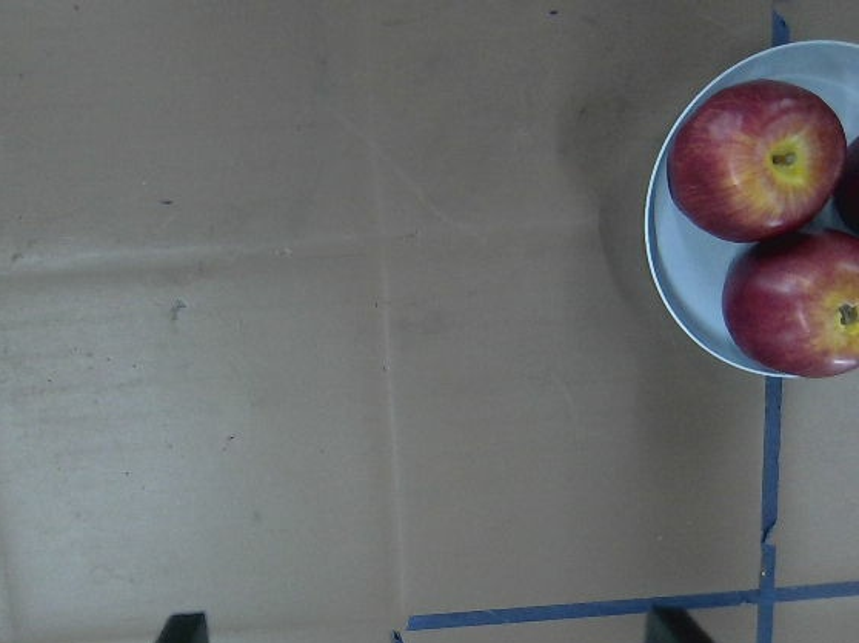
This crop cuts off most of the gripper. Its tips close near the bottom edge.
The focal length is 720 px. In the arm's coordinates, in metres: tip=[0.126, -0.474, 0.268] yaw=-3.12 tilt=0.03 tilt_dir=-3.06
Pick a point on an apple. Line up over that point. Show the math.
Apple: pixel (758, 157)
Spot straight below the gripper: (382, 421)
Offset right in the image ~ 0.179 m
Offset up in the image ~ 0.136 m
Image right, in the arm's axes = (cos(yaw), sin(yaw)) = (cos(-3.12), sin(-3.12)) = (-1.000, -0.022)
Image up, in the arm's axes = (-sin(yaw), cos(yaw)) = (0.022, -1.000)
Move = offset right * image right + offset up * image up = 0.179 * (-1.000, -0.022) + 0.136 * (0.022, -1.000) = (-0.176, -0.140) m
Goal = tip + move = (0.126, -0.474) + (-0.176, -0.140) = (-0.050, -0.614) m
Length of the move = sqrt((-0.176)**2 + (-0.140)**2) = 0.225 m
Lined up before the move (within 0.02 m)? 0.225 >= 0.02, so no
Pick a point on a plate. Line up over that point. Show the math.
Plate: pixel (690, 260)
Spot straight below the gripper: (382, 421)
Offset right in the image ~ 0.177 m
Offset up in the image ~ 0.091 m
Image right, in the arm's axes = (cos(yaw), sin(yaw)) = (cos(-3.12), sin(-3.12)) = (-1.000, -0.022)
Image up, in the arm's axes = (-sin(yaw), cos(yaw)) = (0.022, -1.000)
Move = offset right * image right + offset up * image up = 0.177 * (-1.000, -0.022) + 0.091 * (0.022, -1.000) = (-0.175, -0.095) m
Goal = tip + move = (0.126, -0.474) + (-0.175, -0.095) = (-0.049, -0.569) m
Length of the move = sqrt((-0.175)**2 + (-0.095)**2) = 0.199 m
Lined up before the move (within 0.02 m)? 0.199 >= 0.02, so no
